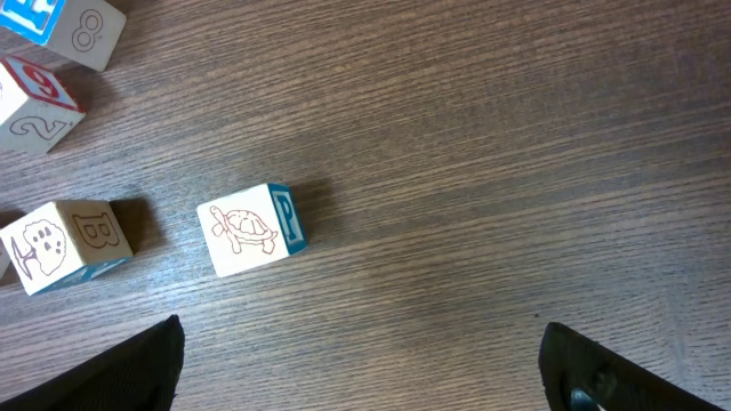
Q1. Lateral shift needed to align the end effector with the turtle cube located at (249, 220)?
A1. left: 4.3 centimeters

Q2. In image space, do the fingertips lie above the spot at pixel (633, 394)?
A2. yes

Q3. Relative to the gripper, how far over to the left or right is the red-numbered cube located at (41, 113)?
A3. left: 14.3 centimeters

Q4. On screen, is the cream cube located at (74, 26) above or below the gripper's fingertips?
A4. above

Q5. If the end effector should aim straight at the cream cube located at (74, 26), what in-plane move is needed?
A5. left: 12.4 centimeters, up: 7.5 centimeters

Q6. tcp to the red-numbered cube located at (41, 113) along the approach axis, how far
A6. 9.2 centimeters

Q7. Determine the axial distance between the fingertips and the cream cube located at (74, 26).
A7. 10.3 centimeters

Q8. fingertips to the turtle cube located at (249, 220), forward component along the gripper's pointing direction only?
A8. 5.4 centimeters

